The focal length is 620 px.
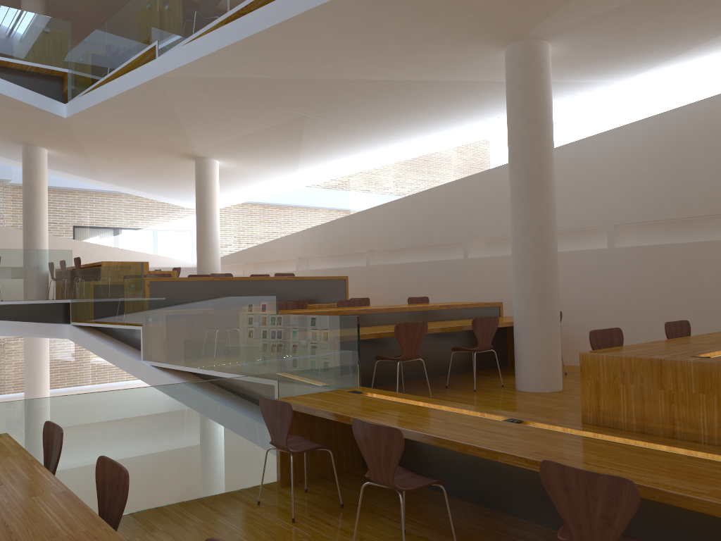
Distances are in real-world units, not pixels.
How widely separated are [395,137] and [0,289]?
6188 mm

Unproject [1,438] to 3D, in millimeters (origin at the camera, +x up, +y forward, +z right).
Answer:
(-900, 3347, -1927)

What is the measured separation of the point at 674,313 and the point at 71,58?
9138mm

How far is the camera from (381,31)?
5685mm

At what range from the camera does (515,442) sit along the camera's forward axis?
118 inches

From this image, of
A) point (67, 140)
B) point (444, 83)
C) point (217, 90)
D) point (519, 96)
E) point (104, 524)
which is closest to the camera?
point (104, 524)

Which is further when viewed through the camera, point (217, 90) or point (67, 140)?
point (67, 140)

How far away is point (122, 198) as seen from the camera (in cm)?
1480

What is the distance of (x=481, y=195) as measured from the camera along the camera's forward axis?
8.63m

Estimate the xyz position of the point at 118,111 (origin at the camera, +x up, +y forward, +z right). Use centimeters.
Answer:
(229, 900, -348)

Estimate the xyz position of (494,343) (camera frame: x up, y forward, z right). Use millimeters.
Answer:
(-874, 7490, 1609)

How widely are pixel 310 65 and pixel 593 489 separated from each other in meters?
5.61

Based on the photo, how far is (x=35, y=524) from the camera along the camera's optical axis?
2.07m

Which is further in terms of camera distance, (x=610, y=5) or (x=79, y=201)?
(x=79, y=201)

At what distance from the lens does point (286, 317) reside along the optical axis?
5.56m

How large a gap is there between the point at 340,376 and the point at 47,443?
82.9 inches

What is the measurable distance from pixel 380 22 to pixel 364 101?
2.46 meters

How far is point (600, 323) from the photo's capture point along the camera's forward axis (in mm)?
7235

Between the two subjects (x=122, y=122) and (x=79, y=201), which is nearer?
(x=122, y=122)

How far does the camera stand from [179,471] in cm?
405

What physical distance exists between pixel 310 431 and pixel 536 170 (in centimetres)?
314

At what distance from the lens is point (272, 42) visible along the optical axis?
6.07m

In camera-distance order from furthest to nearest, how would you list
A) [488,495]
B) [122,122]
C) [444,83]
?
1. [122,122]
2. [444,83]
3. [488,495]
